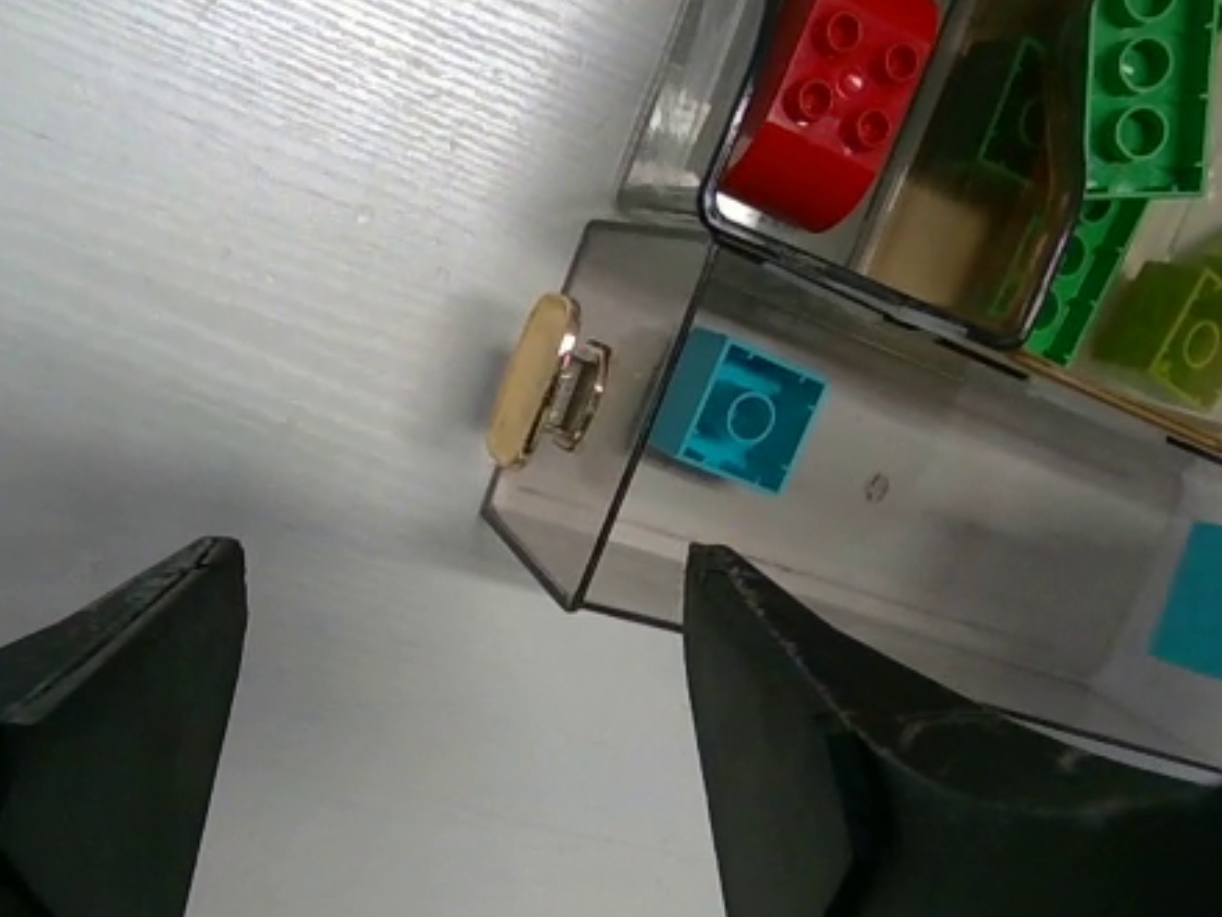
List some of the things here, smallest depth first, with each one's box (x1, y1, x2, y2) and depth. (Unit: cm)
- green toy block: [944, 36, 1044, 183], 26.3 cm
- blue toy block: [650, 328, 828, 495], 27.7 cm
- green toy block: [1028, 200, 1147, 367], 30.3 cm

